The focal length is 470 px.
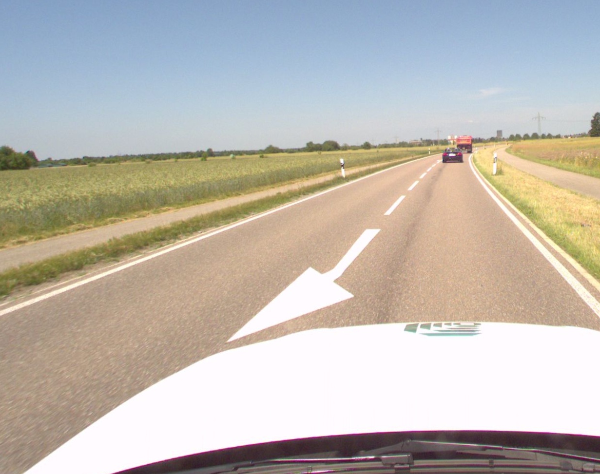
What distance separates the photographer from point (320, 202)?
13393 millimetres

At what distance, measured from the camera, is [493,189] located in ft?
48.9

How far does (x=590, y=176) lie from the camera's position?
68.4ft

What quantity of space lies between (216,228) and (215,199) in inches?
510

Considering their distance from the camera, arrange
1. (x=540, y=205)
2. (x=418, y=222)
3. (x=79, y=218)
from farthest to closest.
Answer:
(x=79, y=218) → (x=540, y=205) → (x=418, y=222)

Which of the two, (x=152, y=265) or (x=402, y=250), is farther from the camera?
(x=152, y=265)

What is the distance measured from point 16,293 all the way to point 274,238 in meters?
3.34

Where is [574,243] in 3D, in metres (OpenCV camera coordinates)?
(3.88, 0.19, 6.15)

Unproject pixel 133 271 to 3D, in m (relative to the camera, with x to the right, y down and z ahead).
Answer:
(-1.94, 0.36, 6.93)

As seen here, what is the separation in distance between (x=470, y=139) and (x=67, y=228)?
67079 millimetres

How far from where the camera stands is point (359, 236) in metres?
8.15

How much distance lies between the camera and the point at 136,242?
9.01 metres

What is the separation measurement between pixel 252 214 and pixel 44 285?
5759 millimetres

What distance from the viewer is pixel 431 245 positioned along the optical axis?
23.1ft

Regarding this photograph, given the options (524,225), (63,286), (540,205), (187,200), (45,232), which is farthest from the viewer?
(187,200)

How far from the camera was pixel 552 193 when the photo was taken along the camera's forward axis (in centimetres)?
1276

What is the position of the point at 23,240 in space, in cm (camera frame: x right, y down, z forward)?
(-637, -10, 1408)

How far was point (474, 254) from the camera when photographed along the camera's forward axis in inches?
248

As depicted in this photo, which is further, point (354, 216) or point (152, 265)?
point (354, 216)

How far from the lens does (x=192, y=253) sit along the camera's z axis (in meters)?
7.79

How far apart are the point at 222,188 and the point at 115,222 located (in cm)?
952

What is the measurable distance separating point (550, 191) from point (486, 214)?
17.5 feet

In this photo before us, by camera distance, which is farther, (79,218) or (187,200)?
(187,200)
